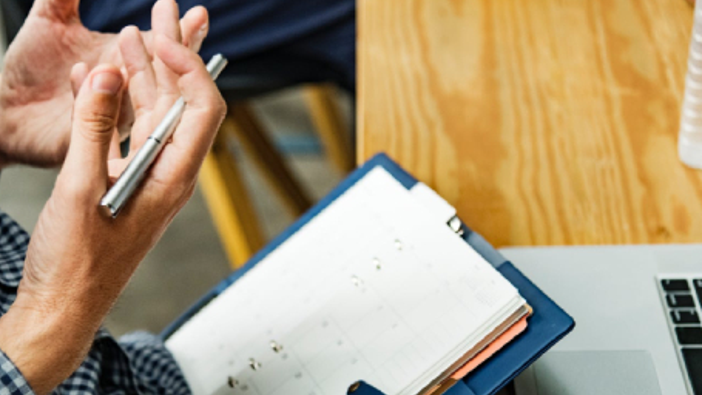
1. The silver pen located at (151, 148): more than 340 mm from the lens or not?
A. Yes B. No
A.
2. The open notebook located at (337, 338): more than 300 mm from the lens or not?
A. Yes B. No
A.
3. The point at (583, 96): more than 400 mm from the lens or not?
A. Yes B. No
A.
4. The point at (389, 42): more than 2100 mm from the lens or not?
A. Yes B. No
B.
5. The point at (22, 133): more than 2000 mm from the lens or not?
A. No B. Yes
A.
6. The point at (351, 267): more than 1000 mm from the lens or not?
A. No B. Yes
A.
